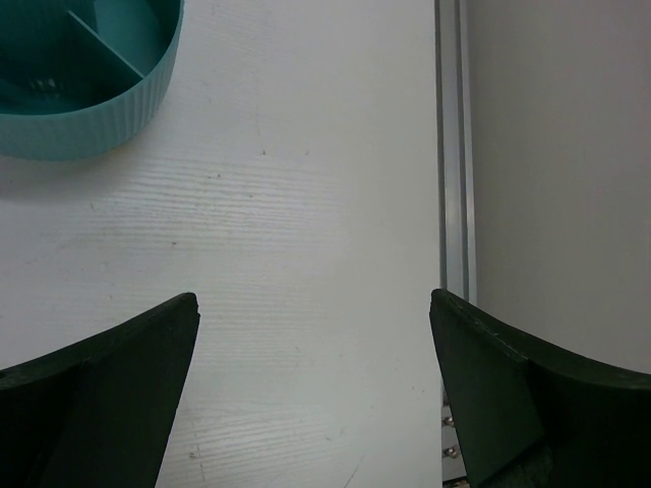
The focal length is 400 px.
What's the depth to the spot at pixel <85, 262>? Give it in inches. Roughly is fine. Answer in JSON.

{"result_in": 10}

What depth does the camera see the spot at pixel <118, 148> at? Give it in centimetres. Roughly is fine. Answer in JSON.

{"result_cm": 27}

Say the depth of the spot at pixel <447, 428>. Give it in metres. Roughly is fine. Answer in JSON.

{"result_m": 0.38}

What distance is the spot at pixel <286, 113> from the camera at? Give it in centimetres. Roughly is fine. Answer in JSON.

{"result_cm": 33}

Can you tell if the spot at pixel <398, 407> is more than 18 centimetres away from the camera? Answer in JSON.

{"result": true}

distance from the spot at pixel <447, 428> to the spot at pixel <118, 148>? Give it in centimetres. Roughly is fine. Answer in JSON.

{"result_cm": 37}

